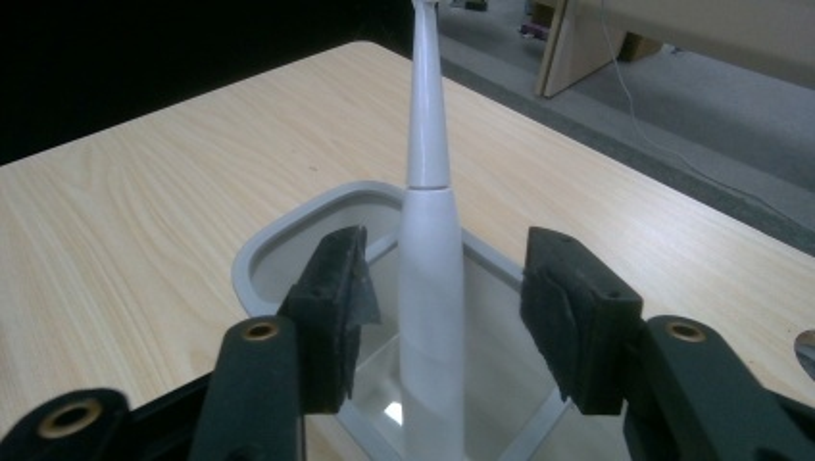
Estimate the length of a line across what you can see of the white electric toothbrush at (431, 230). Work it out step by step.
True span ≈ 2.0 cm
Edges: (400, 230), (460, 230)
Span in the image = 460 - 400 = 60 px
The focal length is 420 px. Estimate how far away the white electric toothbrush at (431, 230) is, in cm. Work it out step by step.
Distance from the camera = focal length × true span / span in the image = 420 × 2.0 / 60 = 14.0 cm
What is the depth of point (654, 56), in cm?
202.9
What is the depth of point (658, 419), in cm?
6.4
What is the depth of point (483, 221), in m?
0.32
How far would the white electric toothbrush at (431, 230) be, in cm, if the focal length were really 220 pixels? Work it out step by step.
Distance from the camera = focal length × true span / span in the image = 220 × 2.0 / 60 = 7.3 cm
